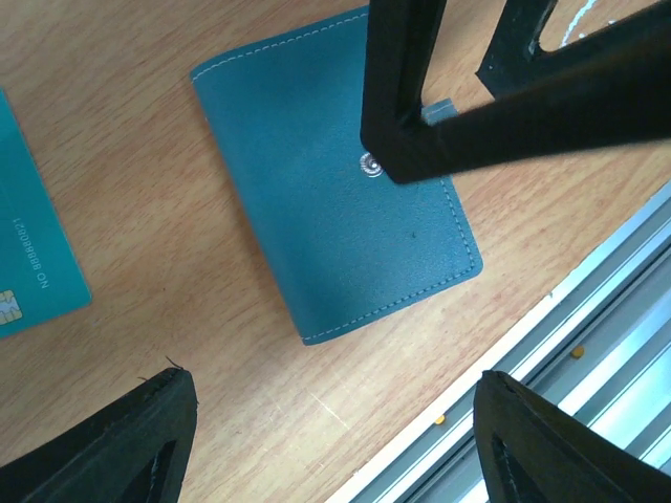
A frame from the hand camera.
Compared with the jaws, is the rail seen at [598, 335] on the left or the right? Right
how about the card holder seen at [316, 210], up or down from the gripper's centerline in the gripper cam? Up
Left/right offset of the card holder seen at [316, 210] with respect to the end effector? 0.7 cm left
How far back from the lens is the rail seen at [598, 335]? ~19.0 cm
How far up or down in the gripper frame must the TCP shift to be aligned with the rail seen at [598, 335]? 4.8 cm down
